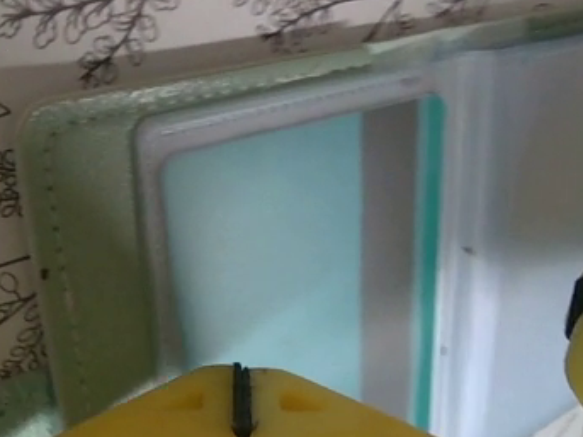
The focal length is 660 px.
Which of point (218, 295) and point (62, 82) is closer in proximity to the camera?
point (62, 82)

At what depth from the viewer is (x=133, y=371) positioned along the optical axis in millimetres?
101

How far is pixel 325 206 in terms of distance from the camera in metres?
0.114

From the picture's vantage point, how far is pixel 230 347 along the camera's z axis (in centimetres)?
11.0

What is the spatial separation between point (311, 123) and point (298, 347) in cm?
4.0

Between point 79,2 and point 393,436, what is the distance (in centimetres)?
6.4

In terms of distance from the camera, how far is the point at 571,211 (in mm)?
160

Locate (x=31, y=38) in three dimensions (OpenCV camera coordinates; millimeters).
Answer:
(-33, -23, 80)

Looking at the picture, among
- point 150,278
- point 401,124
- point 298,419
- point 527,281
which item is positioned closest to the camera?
point 298,419

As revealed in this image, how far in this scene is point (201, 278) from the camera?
0.338 feet

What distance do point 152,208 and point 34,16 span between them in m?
0.031

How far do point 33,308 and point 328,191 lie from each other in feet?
0.167

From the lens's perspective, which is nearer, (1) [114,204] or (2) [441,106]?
(1) [114,204]

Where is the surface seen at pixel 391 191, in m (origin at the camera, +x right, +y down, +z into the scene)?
(0.018, -0.005, 0.123)

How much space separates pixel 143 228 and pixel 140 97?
19 millimetres

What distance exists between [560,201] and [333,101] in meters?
0.073

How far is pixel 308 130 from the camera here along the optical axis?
0.352 ft

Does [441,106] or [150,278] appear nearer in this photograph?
[150,278]

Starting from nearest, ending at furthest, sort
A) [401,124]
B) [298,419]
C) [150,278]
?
[298,419]
[150,278]
[401,124]

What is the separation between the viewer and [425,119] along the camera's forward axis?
0.123m

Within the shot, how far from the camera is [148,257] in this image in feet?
0.318

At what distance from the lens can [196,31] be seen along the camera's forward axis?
0.093m

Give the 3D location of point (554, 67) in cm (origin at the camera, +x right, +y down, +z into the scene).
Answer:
(5.5, -3.2, 14.1)
